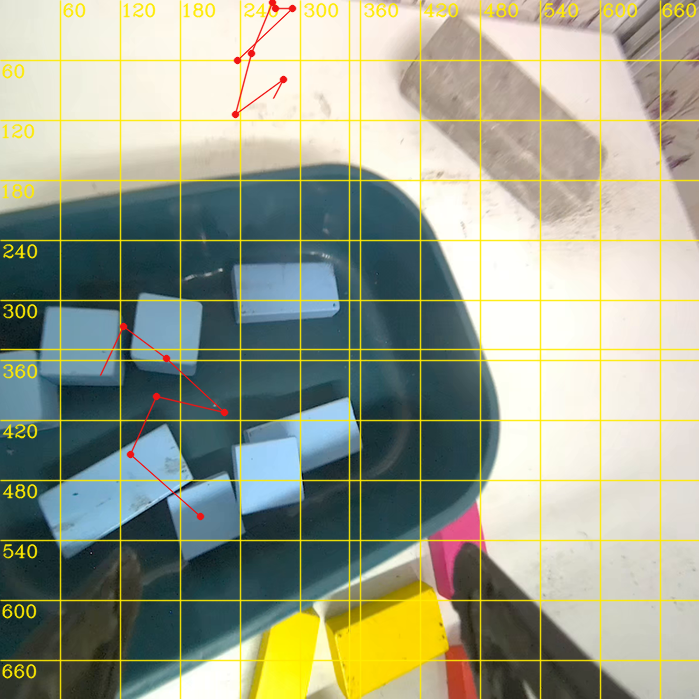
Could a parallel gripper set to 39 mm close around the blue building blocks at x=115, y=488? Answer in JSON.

{"result": true}

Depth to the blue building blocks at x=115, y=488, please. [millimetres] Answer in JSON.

{"result_mm": 181}

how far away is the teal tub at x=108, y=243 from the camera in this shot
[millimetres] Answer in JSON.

{"result_mm": 188}

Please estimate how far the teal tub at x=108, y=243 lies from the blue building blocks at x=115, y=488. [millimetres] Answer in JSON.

{"result_mm": 108}

